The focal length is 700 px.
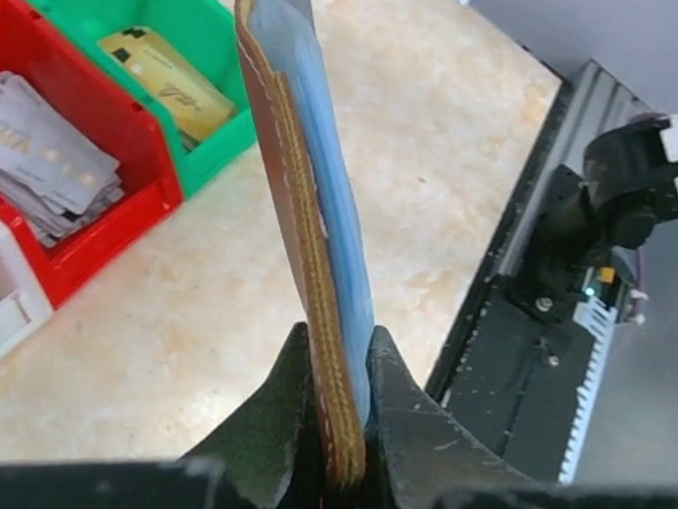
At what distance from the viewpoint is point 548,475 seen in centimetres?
54.9

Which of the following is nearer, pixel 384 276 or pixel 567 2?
pixel 384 276

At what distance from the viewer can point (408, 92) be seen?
0.694 m

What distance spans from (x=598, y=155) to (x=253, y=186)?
0.955ft

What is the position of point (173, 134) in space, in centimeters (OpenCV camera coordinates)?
(-11.0, -8.0, 46.3)

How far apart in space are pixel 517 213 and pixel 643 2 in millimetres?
320

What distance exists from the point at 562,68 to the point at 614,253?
29.2 cm

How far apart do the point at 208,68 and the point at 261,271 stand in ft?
0.566

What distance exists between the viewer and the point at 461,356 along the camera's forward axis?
57.2cm

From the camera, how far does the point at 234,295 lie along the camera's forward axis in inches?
20.02

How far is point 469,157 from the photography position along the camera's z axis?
69.0 centimetres

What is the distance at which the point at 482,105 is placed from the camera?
735 mm

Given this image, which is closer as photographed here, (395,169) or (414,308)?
(414,308)

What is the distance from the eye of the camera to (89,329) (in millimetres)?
451

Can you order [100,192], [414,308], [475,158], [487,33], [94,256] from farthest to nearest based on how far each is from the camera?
1. [487,33]
2. [475,158]
3. [414,308]
4. [100,192]
5. [94,256]

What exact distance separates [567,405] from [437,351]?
12.9cm

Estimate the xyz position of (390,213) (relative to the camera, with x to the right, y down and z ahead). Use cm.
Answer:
(4.5, -3.6, 61.0)

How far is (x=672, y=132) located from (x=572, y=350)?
20.5 centimetres

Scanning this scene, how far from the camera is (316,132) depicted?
10.0 centimetres

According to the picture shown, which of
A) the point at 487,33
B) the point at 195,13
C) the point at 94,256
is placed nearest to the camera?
the point at 94,256

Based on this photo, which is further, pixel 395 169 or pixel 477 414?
pixel 395 169

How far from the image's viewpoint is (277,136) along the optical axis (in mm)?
102

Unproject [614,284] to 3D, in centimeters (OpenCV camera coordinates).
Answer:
(27.6, 3.0, 69.3)
